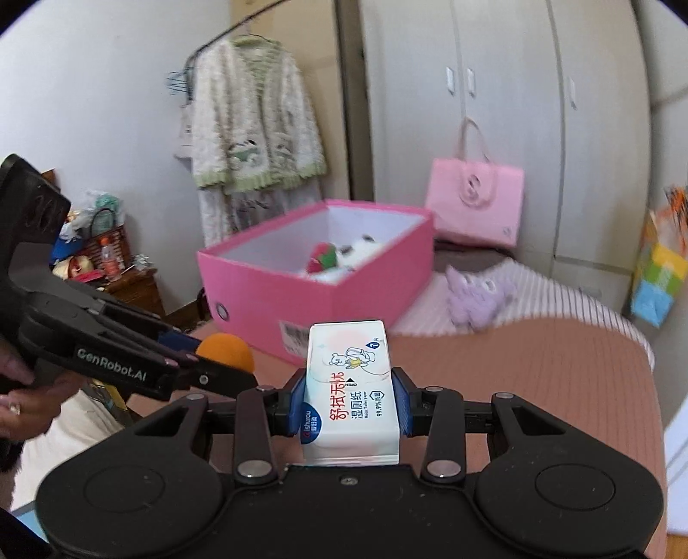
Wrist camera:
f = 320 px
[request] what depth is the pink tote bag located at (475, 202) at
Roughly is fine.
[reply] 92 cm
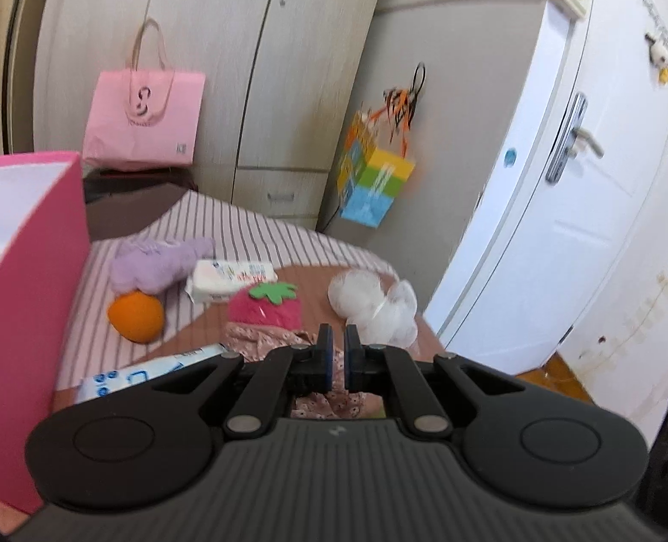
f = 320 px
[request] what depth is the striped gift bag located at (376, 184) at
Roughly is fine.
[reply] 71 cm
